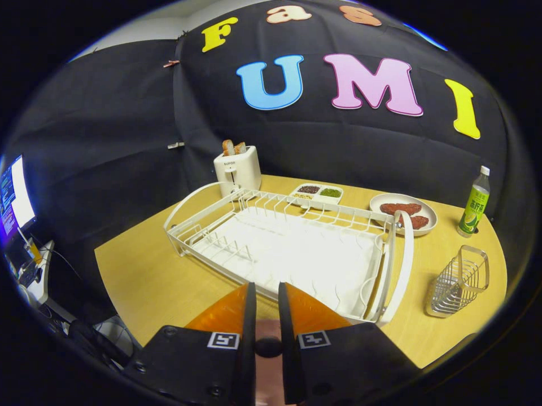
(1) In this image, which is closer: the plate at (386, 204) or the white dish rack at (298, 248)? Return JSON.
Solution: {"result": "white dish rack"}
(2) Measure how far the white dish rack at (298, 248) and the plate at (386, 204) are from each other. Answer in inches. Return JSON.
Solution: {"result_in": 12.2}
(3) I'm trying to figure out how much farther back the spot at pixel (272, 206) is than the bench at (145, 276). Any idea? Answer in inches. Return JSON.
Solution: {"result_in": 9.2}
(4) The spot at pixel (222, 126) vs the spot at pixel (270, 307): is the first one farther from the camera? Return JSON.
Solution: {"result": true}
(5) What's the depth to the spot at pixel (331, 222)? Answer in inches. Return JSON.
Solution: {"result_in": 16.6}
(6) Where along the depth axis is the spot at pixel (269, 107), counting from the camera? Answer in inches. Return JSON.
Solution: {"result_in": 26.6}
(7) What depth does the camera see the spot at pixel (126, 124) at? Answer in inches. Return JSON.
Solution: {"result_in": 25.0}
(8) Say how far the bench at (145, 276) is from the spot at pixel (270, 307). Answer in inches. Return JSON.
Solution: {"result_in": 11.3}
